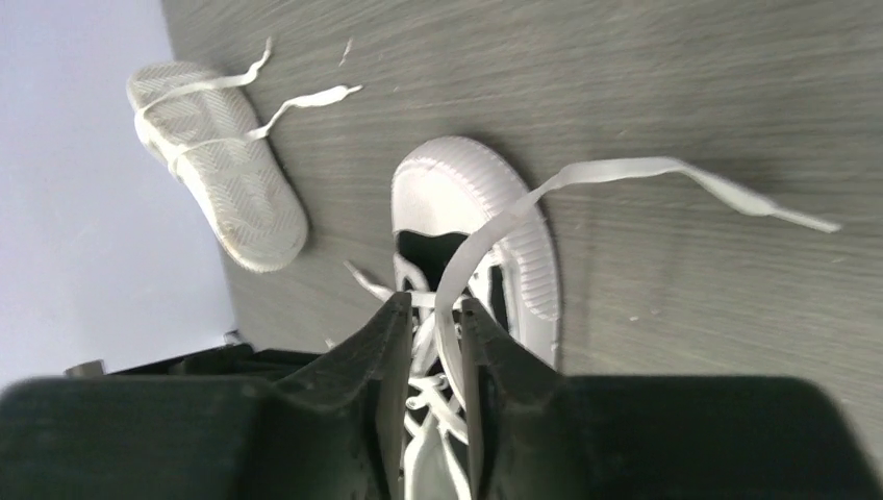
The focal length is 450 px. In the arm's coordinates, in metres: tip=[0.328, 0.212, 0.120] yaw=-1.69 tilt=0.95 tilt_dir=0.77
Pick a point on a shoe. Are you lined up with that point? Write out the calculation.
Shoe: at (197, 129)
Spot straight below the gripper: (598, 238)
Offset right in the image ≈ -0.378 m
Offset up in the image ≈ 0.030 m
Image right, in the arm's axes = (cos(yaw), sin(yaw)) = (cos(-1.69), sin(-1.69)) = (-0.119, -0.993)
Image up, in the arm's axes = (-sin(yaw), cos(yaw)) = (0.993, -0.119)
Move = offset right × image right + offset up × image up = -0.378 × (-0.119, -0.993) + 0.030 × (0.993, -0.119) = (0.075, 0.372) m
Target = tip + move = (0.328, 0.212) + (0.075, 0.372) = (0.403, 0.584) m
Length of the move = √(0.075² + 0.372²) = 0.379 m
Lined up (within 0.02 m)? 0.379 ≥ 0.02, so no
